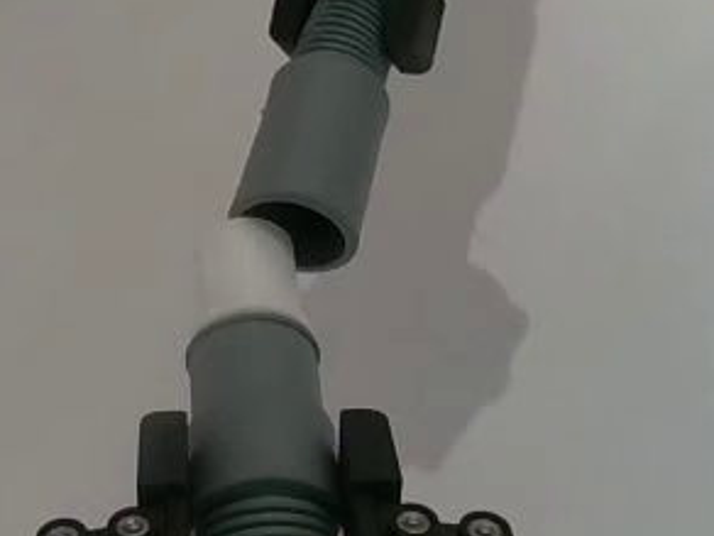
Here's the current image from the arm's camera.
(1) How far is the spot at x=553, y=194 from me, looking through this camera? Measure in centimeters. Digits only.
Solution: 34.6
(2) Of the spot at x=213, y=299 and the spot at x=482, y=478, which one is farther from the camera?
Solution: spot at x=482, y=478
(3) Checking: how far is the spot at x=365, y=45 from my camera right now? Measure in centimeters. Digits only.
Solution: 21.6
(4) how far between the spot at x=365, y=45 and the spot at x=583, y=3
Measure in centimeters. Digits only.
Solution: 19.5
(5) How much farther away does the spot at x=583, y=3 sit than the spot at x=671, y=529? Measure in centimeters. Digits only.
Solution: 11.0
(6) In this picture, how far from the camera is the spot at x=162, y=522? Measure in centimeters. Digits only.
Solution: 14.9
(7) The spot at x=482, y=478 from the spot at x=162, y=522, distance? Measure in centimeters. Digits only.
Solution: 17.0
